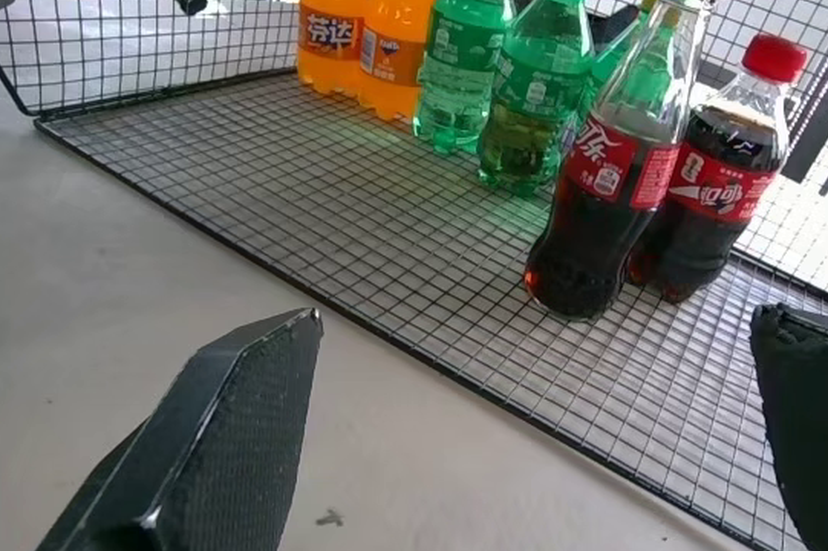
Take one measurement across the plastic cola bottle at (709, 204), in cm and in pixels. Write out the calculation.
Actual size ≈ 15.8 cm
Edge pixels: (669, 302), (779, 37)
Size in the image = √((779 - 669)² + (302 - 37)²) = 287 px
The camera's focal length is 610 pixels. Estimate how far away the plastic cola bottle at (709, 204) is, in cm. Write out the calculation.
Depth = focal length × actual size / size in the image = 610 × 15.8 / 287 = 33.6 cm
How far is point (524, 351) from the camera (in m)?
0.305
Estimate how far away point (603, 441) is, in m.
0.266
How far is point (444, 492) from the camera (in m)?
0.228
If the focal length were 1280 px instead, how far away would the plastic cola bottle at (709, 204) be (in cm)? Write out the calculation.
Depth = focal length × actual size / size in the image = 1280 × 15.8 / 287 = 70.5 cm
